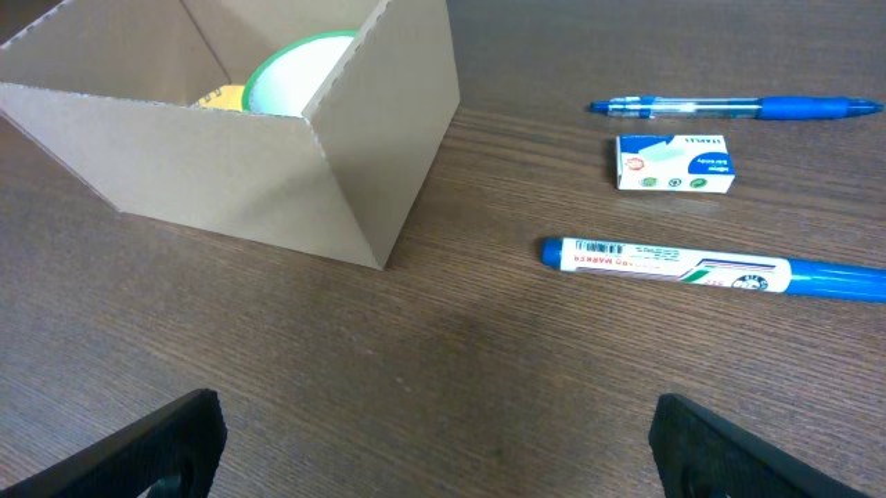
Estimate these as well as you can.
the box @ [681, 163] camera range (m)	0.223
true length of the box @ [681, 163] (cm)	5.3
